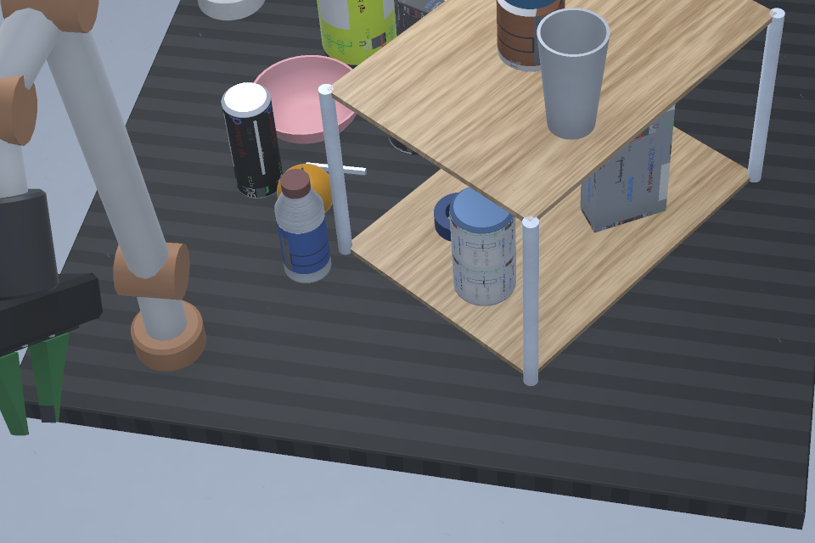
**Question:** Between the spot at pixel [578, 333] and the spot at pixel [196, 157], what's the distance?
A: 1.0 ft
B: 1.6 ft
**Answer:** B

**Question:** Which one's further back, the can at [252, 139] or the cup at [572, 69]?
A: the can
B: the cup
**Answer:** A

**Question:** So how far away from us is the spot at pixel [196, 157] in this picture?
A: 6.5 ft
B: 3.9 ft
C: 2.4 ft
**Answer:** A

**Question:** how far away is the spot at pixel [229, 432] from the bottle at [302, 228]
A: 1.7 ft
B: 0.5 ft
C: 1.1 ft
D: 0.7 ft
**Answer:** D

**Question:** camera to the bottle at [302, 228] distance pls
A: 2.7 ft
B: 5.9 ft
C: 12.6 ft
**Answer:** B

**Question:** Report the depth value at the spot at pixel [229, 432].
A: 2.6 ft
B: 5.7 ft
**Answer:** B

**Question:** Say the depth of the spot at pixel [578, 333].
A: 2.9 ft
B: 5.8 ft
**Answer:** B

